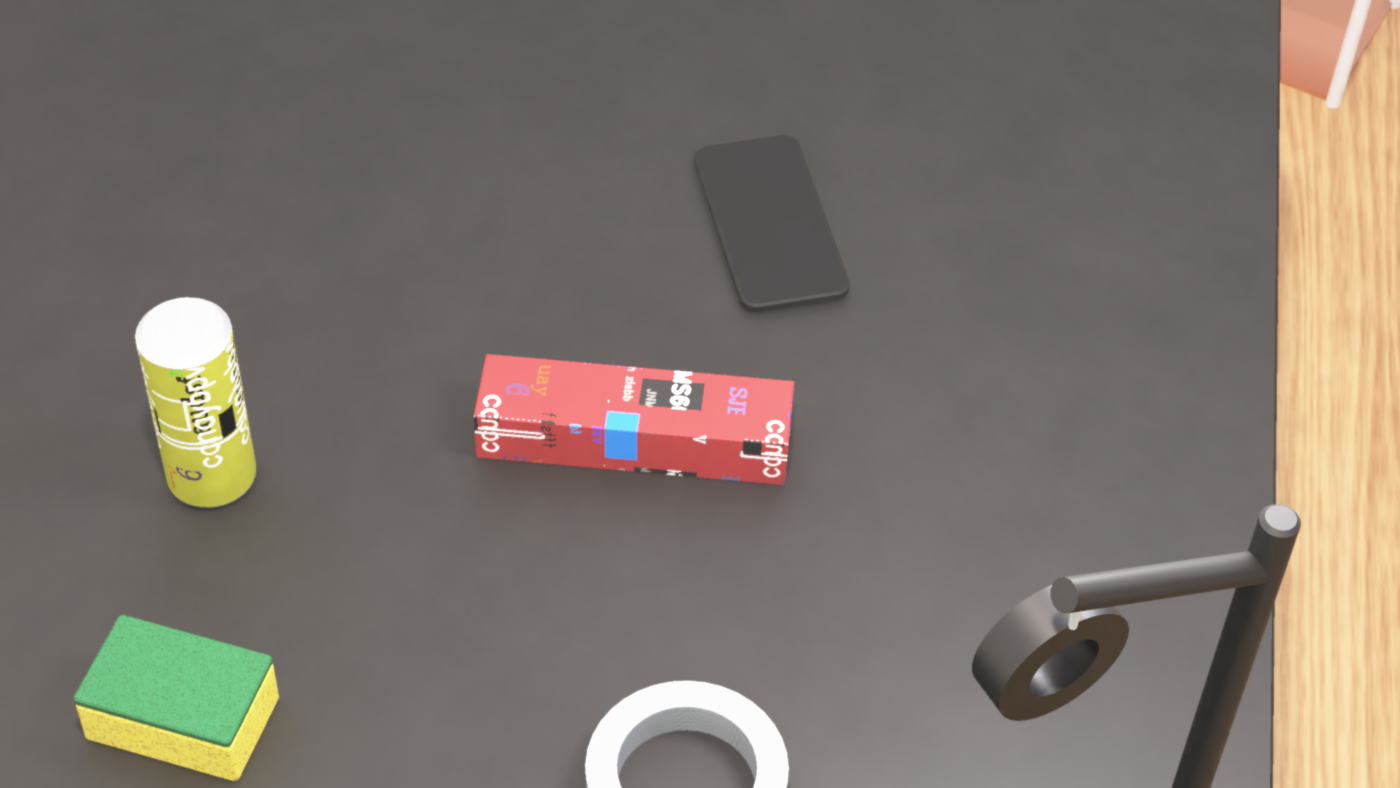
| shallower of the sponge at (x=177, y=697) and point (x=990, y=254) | the sponge at (x=177, y=697) |
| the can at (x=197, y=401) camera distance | 1.41 m |
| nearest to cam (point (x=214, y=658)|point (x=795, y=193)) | point (x=214, y=658) |
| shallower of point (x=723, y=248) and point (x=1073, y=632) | point (x=1073, y=632) |
